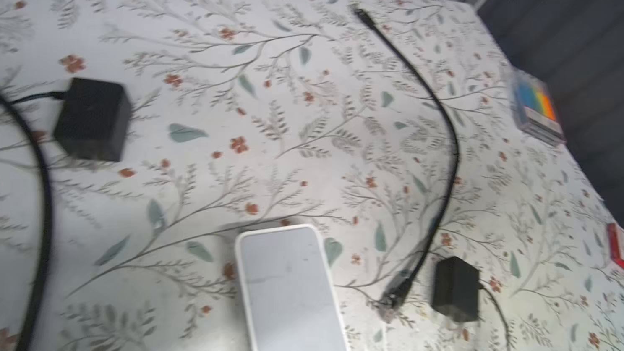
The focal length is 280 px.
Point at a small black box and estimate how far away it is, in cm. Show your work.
Location: (96, 109)
Edges: (84, 158), (102, 81)
Size in pixels = sqrt((102 - 84)**2 + (158 - 81)**2) = 79 px
Physical size ~ 5.4 cm
Depth = focal length * physical size / size in pixels = 280 * 5.4 / 79 = 19.1 cm
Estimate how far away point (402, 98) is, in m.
0.386
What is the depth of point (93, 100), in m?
0.197
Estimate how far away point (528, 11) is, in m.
0.563
